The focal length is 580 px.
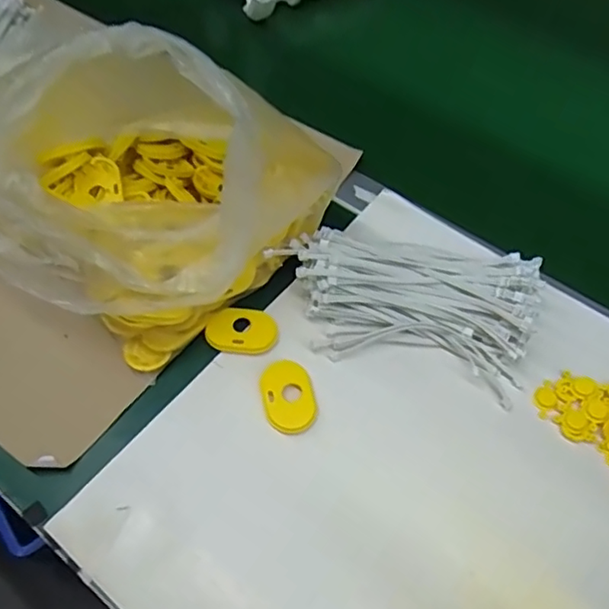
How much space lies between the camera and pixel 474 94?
0.83 m

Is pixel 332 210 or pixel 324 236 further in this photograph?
pixel 332 210

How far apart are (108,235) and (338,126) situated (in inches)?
18.42

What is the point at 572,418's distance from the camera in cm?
40.3

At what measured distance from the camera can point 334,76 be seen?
0.75 metres

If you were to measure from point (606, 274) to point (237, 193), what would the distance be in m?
0.75

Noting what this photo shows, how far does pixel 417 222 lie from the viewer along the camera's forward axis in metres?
0.52

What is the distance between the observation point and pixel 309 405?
40.9 cm

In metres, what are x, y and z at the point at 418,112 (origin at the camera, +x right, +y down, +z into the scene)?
(0.154, -0.258, 0.821)

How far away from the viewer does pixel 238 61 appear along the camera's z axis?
2.359 feet

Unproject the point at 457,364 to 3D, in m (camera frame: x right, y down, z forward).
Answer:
(0.112, 0.045, 0.429)

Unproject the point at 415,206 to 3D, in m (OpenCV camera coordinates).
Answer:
(0.097, -0.084, 0.524)

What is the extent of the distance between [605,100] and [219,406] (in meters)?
0.74

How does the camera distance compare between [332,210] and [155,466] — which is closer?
[155,466]

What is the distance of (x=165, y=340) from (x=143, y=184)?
133mm

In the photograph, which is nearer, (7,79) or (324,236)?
(7,79)

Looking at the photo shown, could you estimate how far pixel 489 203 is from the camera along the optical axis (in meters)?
0.90

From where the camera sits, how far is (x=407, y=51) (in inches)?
30.67

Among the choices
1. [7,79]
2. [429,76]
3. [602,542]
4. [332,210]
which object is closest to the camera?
[7,79]

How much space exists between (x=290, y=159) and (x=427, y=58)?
50.8 centimetres

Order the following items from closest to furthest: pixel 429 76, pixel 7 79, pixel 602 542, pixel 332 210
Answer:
pixel 7 79 < pixel 602 542 < pixel 332 210 < pixel 429 76

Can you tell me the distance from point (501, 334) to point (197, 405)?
22.5 centimetres

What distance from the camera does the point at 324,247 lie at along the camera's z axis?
0.44 meters
